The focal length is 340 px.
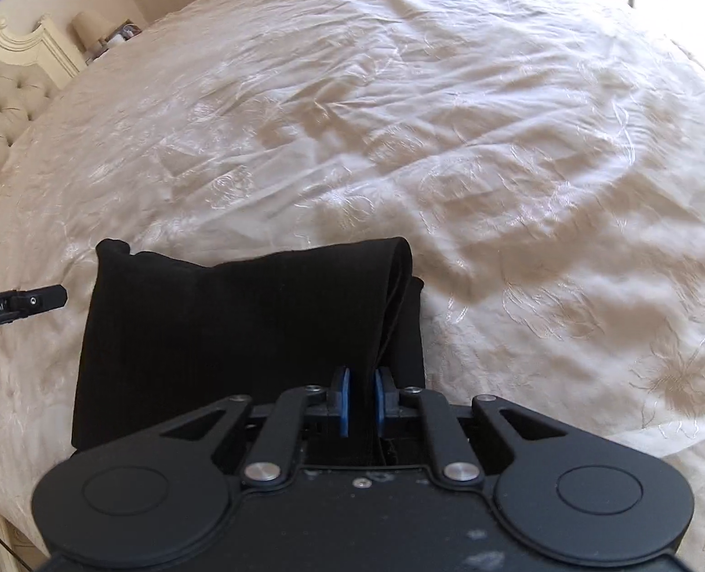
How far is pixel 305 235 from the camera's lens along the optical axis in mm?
258

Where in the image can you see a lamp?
(88, 32)

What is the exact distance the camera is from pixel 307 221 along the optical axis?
26.2 centimetres

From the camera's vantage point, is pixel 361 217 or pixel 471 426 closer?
pixel 471 426

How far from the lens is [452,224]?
0.229 meters

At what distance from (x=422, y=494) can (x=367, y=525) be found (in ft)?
0.039

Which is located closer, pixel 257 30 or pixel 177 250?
pixel 177 250

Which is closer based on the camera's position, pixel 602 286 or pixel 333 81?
pixel 602 286

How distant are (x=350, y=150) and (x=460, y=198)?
11.1 cm

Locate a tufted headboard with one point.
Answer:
[13, 102]

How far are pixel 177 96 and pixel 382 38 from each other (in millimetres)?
352

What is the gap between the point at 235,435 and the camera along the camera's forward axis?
0.073m

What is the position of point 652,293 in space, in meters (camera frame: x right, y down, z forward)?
(0.205, 0.004, 0.164)

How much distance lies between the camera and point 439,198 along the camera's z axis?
9.32 inches

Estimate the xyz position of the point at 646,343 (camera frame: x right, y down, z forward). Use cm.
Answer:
(19.5, 3.8, 15.9)

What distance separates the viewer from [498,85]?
271 millimetres

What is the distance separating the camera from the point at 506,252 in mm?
213

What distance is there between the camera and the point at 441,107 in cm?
27.5

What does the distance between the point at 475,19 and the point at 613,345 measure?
44.7 centimetres
